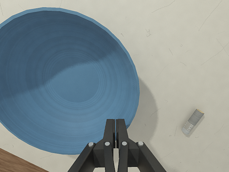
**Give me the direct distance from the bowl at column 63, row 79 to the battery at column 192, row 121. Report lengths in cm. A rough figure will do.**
Approximately 24 cm

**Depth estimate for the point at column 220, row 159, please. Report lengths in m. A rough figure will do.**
Approximately 0.29 m

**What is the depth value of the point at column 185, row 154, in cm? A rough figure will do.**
Approximately 29 cm

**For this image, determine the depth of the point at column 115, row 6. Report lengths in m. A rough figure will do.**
Approximately 0.19 m

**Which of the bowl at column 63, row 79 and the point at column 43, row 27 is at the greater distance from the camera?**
The bowl at column 63, row 79

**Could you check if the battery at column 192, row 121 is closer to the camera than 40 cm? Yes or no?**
Yes

